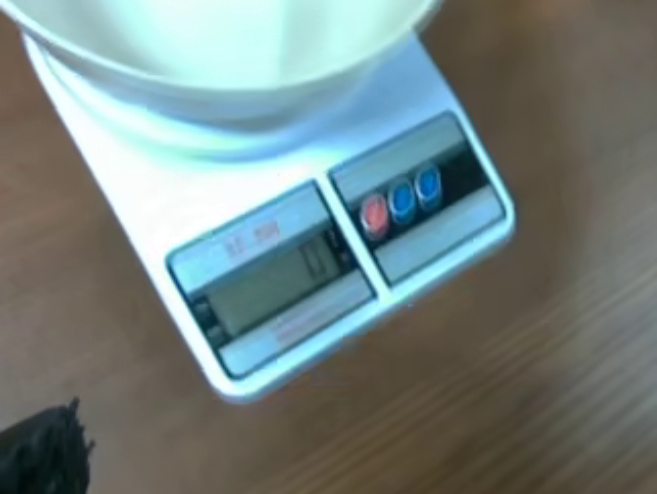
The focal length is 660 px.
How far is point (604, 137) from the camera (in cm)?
35.3
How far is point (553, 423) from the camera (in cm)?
30.3
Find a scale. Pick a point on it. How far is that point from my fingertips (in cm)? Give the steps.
Where the fingertips would meet: pixel (403, 451), depth ≈ 9.5 cm
Scale: pixel (300, 221), depth ≈ 26.9 cm
Ahead = object depth - fingertip depth = 26.9 - 9.5 = 17.4 cm
Right of the fingertips ≈ -4.3 cm
Down from the fingertips ≈ -3.2 cm
Straight-line distance = sqrt(ahead^2 + right^2 + down^2) = sqrt(17.4^2 + (-4.3)^2 + (-3.2)^2) = 18.2 cm
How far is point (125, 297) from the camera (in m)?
0.262
